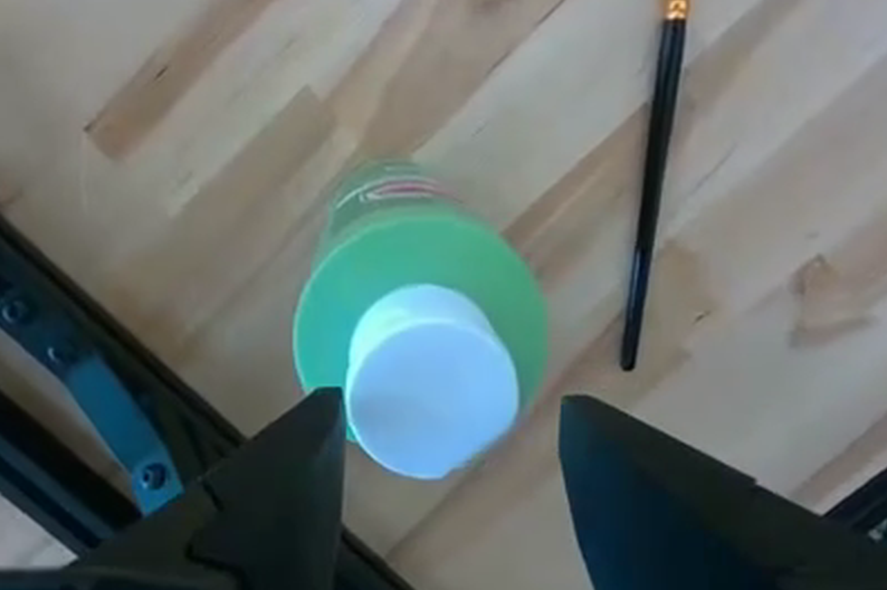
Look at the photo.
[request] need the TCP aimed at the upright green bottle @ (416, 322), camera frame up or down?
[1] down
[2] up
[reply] 2
